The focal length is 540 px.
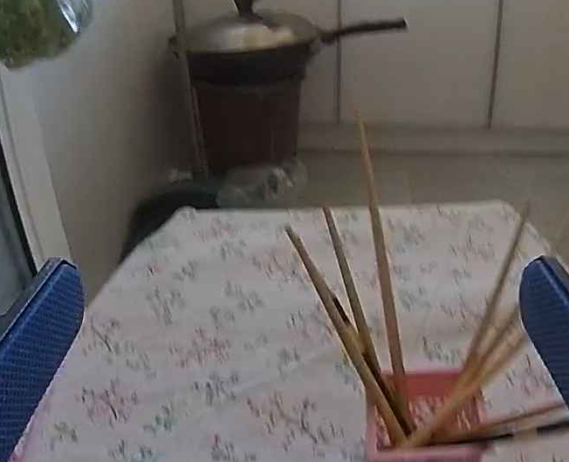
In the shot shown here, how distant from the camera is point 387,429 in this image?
0.341m

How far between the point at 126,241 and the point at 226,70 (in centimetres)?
40.7

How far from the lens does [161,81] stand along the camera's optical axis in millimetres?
1198

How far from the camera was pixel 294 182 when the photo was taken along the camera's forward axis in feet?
3.773

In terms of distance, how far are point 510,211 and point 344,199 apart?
1.941ft

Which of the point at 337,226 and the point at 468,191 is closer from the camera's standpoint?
the point at 337,226

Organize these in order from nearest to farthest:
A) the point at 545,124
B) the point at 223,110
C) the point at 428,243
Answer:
the point at 428,243
the point at 223,110
the point at 545,124

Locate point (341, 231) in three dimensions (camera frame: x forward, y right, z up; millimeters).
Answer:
(666, 70, -1)

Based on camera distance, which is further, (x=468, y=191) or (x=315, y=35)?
(x=468, y=191)

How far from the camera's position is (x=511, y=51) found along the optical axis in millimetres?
1231

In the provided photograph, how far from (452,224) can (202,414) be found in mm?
396

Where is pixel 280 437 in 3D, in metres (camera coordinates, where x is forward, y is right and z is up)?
(0.433, -0.004, -0.176)

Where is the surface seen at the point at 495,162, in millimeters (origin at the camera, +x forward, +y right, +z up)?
(1382, 574, 171)

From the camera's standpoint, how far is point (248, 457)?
0.416 m

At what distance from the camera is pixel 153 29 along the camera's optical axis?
111.6 cm

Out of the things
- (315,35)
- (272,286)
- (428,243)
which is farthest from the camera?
(315,35)

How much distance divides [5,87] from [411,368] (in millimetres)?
470

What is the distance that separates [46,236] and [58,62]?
322mm

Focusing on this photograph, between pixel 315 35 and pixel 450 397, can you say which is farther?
pixel 315 35

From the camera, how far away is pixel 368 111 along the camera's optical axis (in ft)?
4.532

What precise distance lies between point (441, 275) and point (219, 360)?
0.848 feet

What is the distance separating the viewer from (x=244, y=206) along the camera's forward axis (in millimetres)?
1003

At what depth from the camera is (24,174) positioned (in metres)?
0.514
